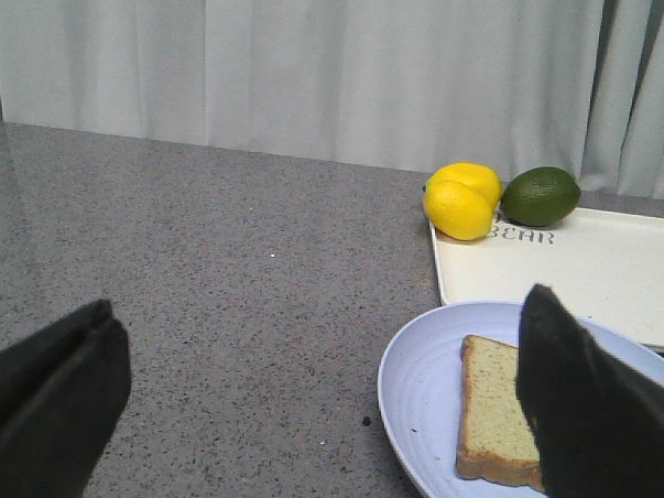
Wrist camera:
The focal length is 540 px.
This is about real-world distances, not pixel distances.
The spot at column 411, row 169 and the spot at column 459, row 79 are 13.9cm apart.
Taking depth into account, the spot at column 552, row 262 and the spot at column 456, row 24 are 32.3cm apart.
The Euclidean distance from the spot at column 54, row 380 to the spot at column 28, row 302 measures 40.9cm.
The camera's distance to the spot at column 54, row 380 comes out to 7.6cm.
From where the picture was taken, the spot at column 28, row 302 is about 43.2cm away.
